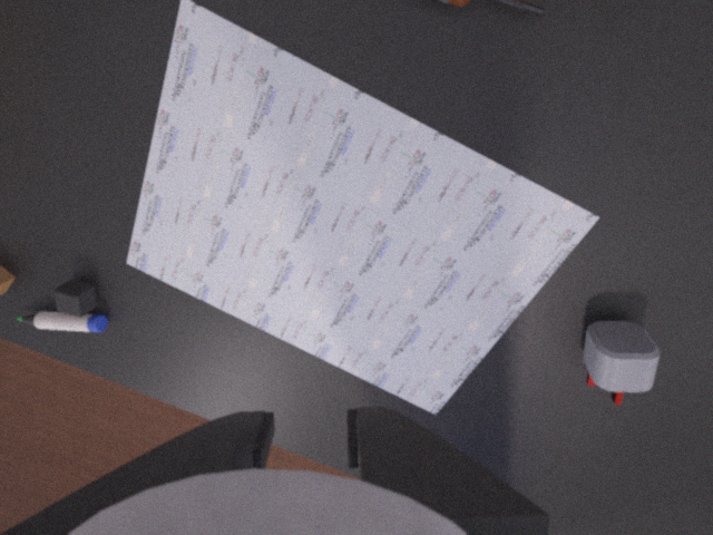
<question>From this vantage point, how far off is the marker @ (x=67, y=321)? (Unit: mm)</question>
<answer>385 millimeters</answer>
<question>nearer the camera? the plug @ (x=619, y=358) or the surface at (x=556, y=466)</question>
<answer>the plug @ (x=619, y=358)</answer>
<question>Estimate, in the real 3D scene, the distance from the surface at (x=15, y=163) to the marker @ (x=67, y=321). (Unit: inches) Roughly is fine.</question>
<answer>6 inches</answer>
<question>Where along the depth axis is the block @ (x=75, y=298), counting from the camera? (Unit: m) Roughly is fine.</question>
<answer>0.36 meters</answer>
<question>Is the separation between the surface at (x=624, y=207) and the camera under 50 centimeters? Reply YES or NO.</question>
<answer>YES</answer>
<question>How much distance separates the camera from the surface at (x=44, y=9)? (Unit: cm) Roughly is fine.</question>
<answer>28 centimeters</answer>
